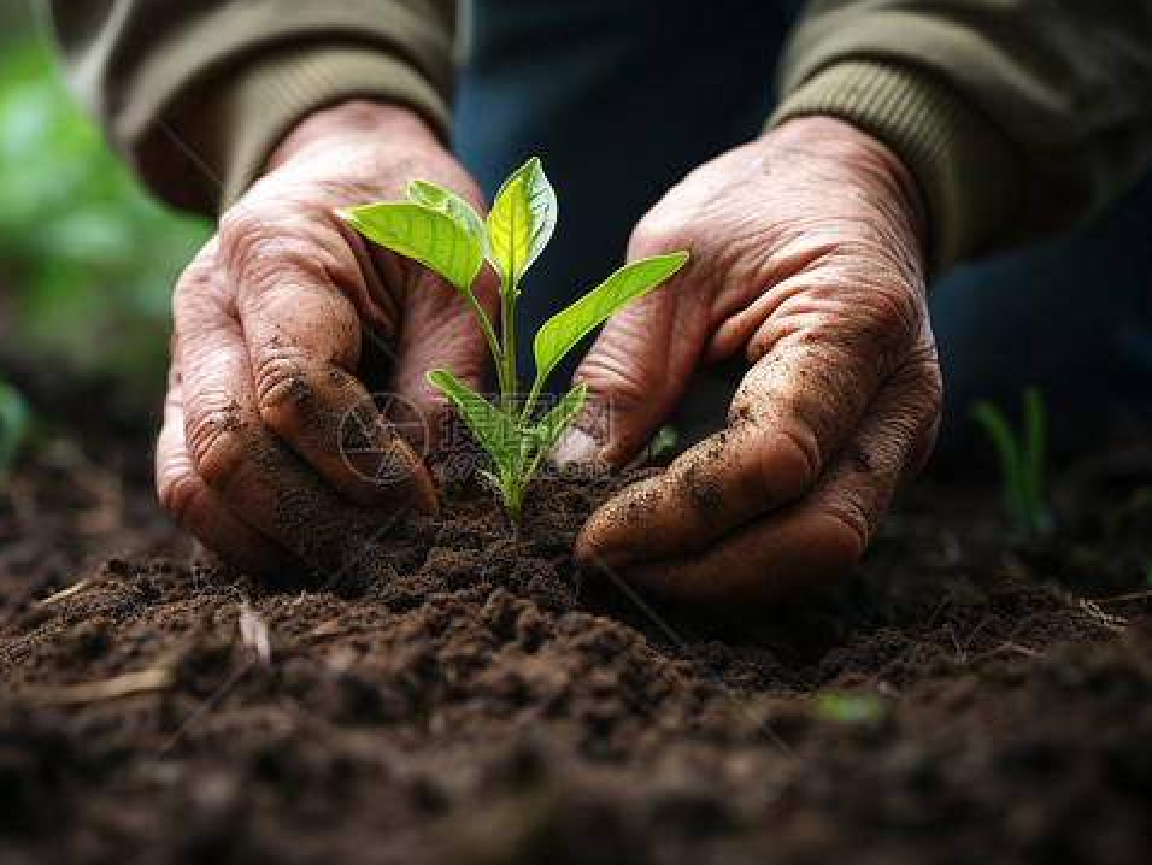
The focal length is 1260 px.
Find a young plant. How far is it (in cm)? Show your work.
Position in the image: (512, 259)
Opposite edges: (439, 186), (550, 446)
Span in the image = √((550 - 439)² + (446 - 186)²) = 283 px
True span ≈ 7.2 cm
Depth = focal length · true span / span in the image = 1260 · 7.2 / 283 = 32.1 cm
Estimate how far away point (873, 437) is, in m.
0.335
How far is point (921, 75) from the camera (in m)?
0.415
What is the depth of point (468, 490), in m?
0.362
